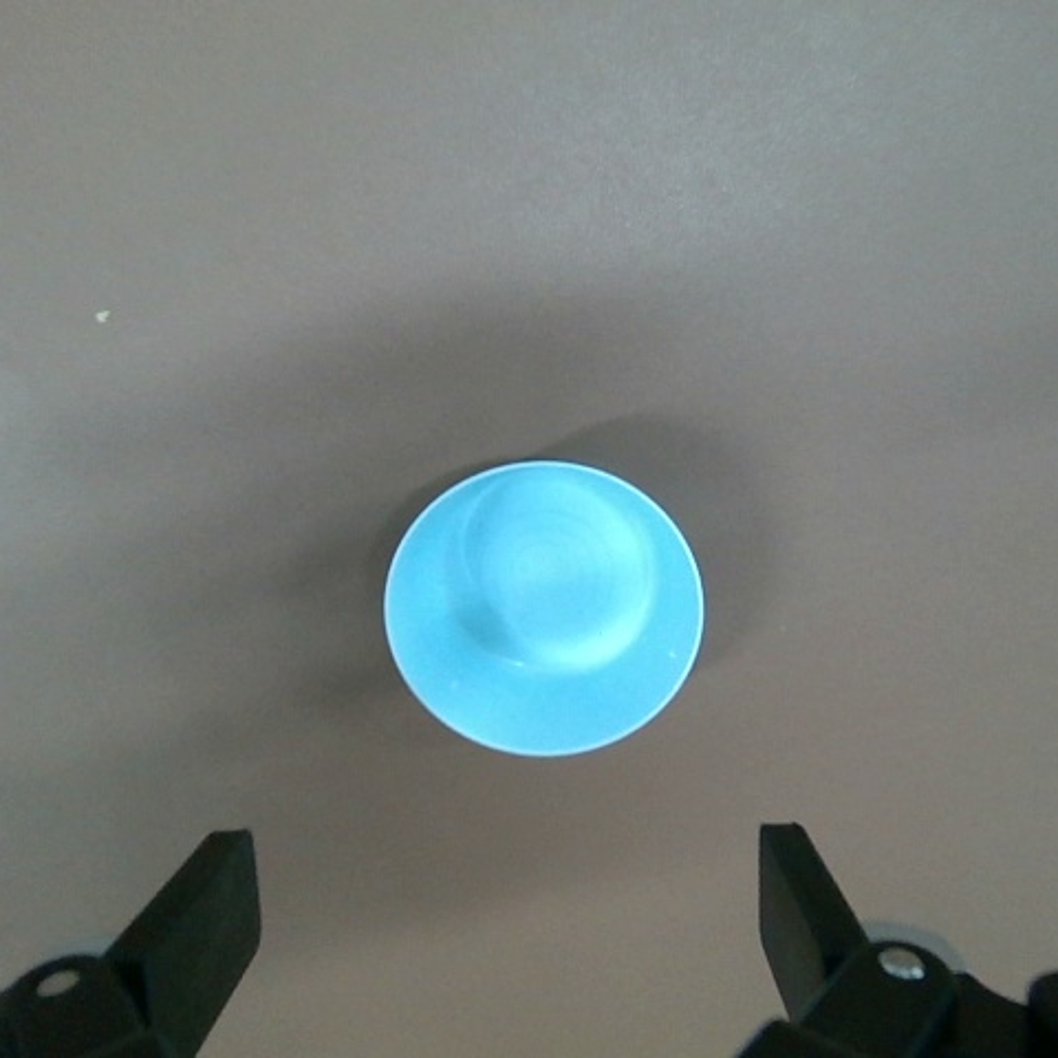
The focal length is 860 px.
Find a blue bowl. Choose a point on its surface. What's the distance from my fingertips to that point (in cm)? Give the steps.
Where the fingertips would meet: at (509, 843), depth ≈ 16.4 cm
Blue bowl: at (543, 596), depth ≈ 37.3 cm
Forward = object depth - fingertip depth = 37.3 - 16.4 = 20.9 cm
Right of the fingertips ≈ 0.1 cm
Down from the fingertips ≈ -3.2 cm
Total distance = sqrt(forward^2 + right^2 + down^2) = sqrt(20.9^2 + 0.1^2 + (-3.2)^2) = 21.1 cm
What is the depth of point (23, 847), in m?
0.412
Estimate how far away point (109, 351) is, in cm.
34.1
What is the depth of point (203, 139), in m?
0.317
